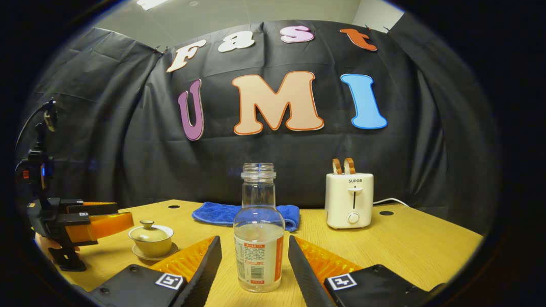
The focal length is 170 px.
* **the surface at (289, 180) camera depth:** 0.633 m
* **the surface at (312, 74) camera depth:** 0.636 m
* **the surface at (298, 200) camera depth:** 0.632 m
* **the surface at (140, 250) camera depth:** 0.155 m
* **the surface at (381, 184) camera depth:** 0.559 m
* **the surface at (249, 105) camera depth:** 0.667 m
